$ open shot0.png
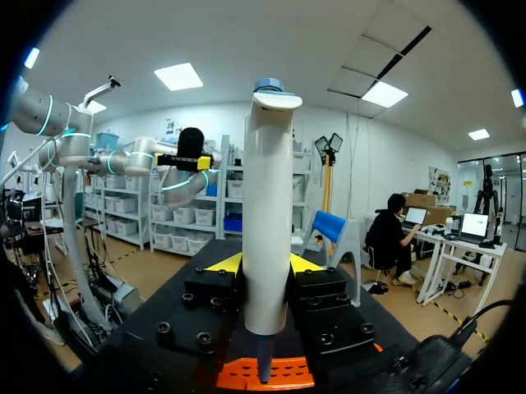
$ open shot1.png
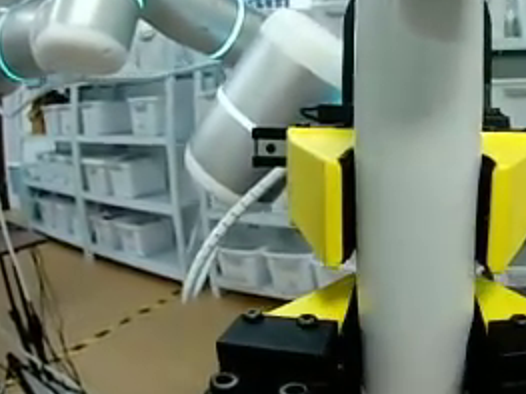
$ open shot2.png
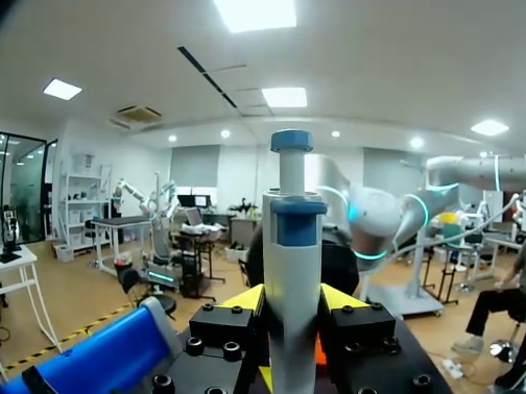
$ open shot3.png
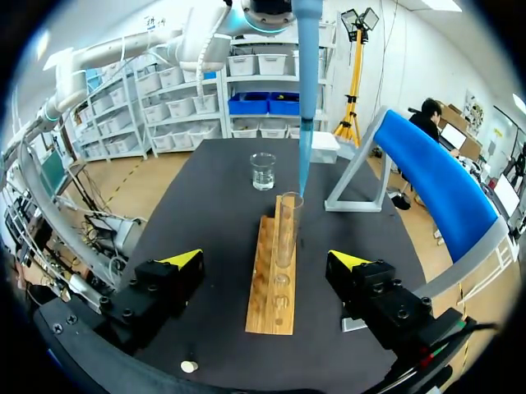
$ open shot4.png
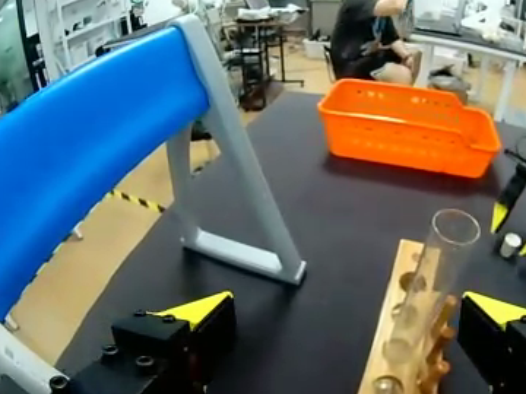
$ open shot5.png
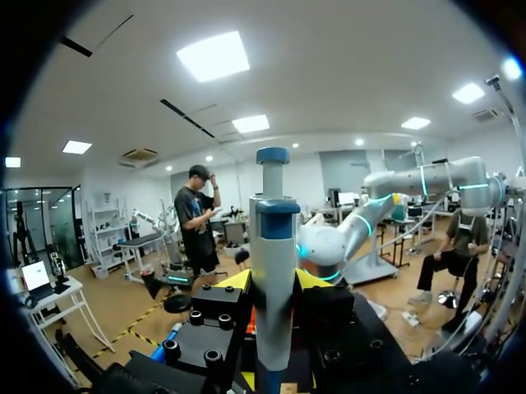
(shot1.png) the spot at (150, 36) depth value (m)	2.52
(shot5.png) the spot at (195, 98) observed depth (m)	1.77
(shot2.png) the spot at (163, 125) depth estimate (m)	4.10
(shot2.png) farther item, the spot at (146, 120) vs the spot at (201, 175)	spot at (201, 175)
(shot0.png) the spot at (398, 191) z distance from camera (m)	2.76
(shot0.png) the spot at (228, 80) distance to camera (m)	2.12
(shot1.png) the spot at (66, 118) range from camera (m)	3.26
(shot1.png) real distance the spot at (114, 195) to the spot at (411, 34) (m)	3.11
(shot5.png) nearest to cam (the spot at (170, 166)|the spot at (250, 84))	spot at (250, 84)
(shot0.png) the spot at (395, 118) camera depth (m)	2.50
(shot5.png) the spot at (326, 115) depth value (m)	2.84
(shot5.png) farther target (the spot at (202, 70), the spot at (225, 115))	spot at (225, 115)
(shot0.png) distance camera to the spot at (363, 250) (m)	2.30
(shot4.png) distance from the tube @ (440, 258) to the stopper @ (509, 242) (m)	0.28
